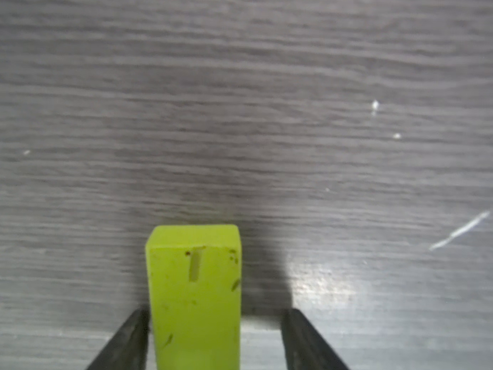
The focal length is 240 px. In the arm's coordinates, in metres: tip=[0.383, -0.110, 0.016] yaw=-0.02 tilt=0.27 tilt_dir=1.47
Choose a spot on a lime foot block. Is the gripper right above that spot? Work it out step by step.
Lime foot block: pixel (192, 255)
Spot straight below the gripper: (212, 324)
Offset right in the image ≈ -0.006 m
Offset up in the image ≈ 0.036 m
Image right, in the arm's axes = (cos(yaw), sin(yaw)) = (cos(-0.02), sin(-0.02)) = (1.000, -0.020)
Image up, in the arm's axes = (-sin(yaw), cos(yaw)) = (0.020, 1.000)
Move = offset right × image right + offset up × image up = -0.006 × (1.000, -0.020) + 0.036 × (0.020, 1.000) = (-0.005, 0.036) m
Goal = tip + move = (0.383, -0.110) + (-0.005, 0.036) = (0.378, -0.074) m
Distance to move = √((-0.005)² + 0.036²) = 0.036 m
Lined up (within 0.02 m)? 0.036 ≥ 0.02, so no
